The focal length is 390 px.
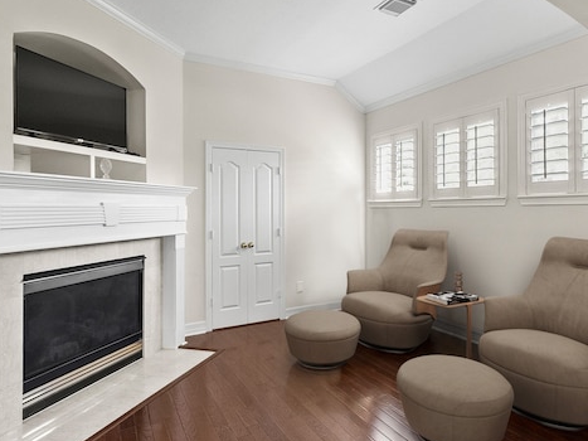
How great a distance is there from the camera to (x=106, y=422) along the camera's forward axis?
270 cm

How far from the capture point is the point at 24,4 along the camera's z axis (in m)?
2.85

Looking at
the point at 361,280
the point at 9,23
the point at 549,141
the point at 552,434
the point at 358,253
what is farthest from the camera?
the point at 358,253

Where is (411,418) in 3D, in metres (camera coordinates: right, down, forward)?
(0.70, 1.17, 2.29)

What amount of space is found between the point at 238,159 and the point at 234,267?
1302mm

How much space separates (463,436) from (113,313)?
114 inches

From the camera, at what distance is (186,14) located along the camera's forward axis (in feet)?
11.8

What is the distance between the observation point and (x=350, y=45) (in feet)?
13.8

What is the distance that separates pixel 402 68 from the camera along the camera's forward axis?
449cm

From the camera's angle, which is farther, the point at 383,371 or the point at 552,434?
the point at 383,371

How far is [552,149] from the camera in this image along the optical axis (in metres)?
3.26

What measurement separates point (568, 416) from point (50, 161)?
4.27 m

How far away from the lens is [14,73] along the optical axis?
292 centimetres

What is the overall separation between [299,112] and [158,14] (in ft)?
6.77

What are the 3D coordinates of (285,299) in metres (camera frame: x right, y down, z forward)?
(-0.10, 1.01, 5.11)

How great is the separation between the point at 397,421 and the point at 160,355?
7.73 feet

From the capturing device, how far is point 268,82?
495 centimetres

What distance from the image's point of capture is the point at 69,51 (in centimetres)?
354

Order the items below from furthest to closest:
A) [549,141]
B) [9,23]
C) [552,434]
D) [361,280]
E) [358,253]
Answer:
[358,253] > [361,280] > [549,141] > [9,23] > [552,434]

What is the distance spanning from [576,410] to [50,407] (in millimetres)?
3461

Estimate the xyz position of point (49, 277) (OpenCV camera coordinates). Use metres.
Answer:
(-1.72, 0.40, 2.95)

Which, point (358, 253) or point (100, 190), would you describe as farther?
point (358, 253)

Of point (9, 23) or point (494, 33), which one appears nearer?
point (9, 23)
